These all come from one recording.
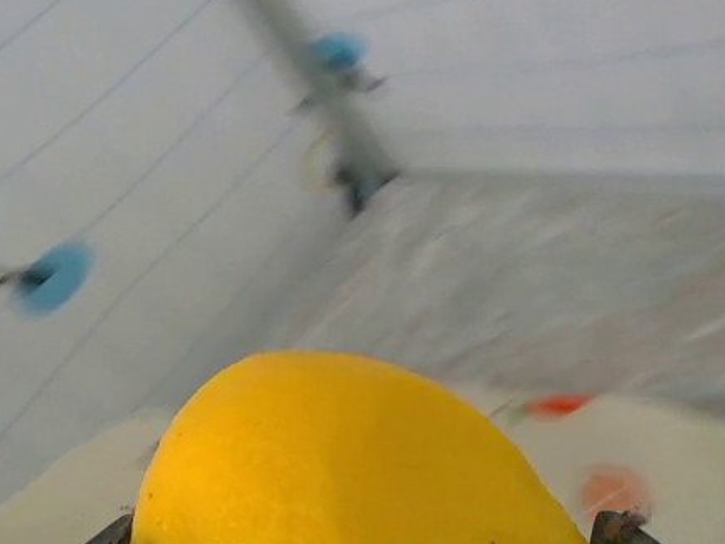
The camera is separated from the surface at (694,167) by 0.56 m.
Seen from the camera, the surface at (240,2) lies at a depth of 0.74 m.
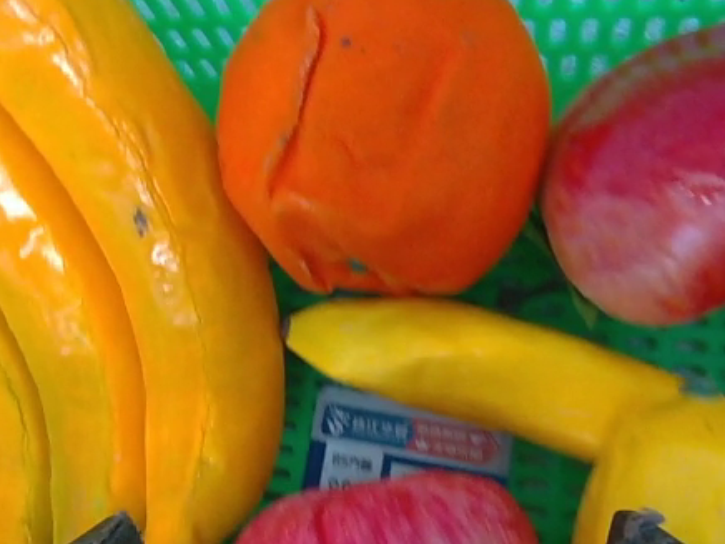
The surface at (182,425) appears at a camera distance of 0.15 m.
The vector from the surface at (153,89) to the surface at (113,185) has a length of 0.02 m.
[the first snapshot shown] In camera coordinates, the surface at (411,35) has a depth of 0.66 m.
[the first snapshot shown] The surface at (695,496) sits 0.36 m from the camera.
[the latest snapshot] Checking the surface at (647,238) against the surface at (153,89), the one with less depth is the surface at (647,238).
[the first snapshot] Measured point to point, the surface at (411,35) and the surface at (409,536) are 0.65 m apart.
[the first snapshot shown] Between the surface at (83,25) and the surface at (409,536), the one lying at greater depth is the surface at (83,25).
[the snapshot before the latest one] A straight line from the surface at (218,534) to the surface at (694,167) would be 0.59 m long.
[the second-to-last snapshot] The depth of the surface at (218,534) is 0.07 m.
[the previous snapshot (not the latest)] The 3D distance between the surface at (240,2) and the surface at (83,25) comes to 0.17 m.
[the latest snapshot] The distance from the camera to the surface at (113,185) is 0.15 m.
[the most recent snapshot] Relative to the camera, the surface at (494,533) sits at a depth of 0.12 m.
